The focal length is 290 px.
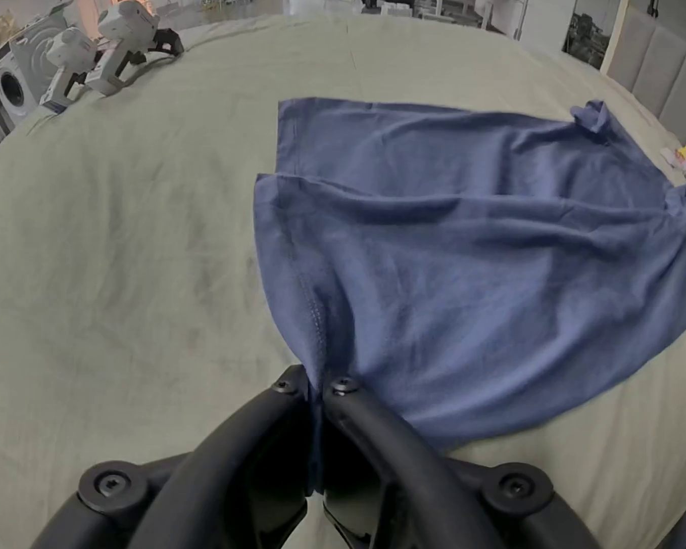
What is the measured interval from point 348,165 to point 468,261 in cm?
11.8

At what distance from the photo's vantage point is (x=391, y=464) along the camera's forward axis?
0.199 feet

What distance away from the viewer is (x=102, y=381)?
0.123 m

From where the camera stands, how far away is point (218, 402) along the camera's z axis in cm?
13.0

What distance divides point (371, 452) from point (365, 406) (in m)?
0.017

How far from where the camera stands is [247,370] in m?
0.140

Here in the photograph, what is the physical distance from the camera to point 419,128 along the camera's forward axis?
24.7 centimetres

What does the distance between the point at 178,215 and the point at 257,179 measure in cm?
6.8

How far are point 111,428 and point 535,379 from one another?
0.777 feet

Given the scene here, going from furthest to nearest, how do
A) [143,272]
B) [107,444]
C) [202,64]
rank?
[202,64] → [143,272] → [107,444]

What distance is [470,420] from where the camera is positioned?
128mm

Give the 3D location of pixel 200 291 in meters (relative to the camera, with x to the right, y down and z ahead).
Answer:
(-0.086, 0.012, 0.159)

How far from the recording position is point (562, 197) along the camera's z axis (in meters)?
0.204

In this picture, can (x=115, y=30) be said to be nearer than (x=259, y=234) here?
No

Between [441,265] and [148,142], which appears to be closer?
[441,265]

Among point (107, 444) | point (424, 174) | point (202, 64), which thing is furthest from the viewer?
point (202, 64)

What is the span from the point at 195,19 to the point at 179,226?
5.040 m

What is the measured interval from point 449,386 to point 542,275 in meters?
0.099

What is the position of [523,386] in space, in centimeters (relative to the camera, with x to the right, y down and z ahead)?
(9.9, 6.3, 13.1)

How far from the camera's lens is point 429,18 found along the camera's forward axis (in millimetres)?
2401

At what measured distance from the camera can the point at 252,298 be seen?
16.0 cm

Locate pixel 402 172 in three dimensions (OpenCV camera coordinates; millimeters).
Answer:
(49, -80, 216)

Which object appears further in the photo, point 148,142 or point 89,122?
point 89,122
